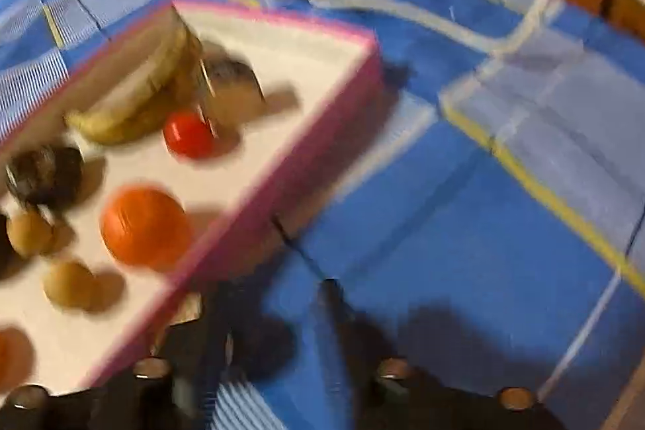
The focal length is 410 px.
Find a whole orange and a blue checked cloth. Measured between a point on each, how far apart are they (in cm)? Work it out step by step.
Whole orange: at (147, 229), depth ≈ 16.0 cm
Blue checked cloth: at (562, 220), depth ≈ 16.0 cm
Offset across the image ≈ 19.1 cm
Depth offset = 16.0 - 16.0 = 0.0 cm
Total distance = √(offset across the image² + depth offset²) = √(19.1² + 0.0²) = 19.1 cm
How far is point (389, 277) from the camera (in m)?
0.164
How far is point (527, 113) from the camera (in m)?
0.198
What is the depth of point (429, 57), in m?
0.235
